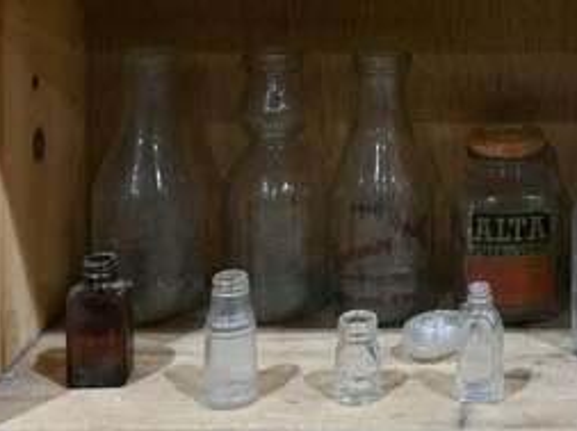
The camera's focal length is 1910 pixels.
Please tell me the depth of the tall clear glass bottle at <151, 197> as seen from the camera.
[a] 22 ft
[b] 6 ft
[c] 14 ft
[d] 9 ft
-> b
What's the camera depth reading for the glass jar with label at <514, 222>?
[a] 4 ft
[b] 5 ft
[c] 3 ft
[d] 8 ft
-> b
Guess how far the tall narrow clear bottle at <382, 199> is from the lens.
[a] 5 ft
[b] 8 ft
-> a
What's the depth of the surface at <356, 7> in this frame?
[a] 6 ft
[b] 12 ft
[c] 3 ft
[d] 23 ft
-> a
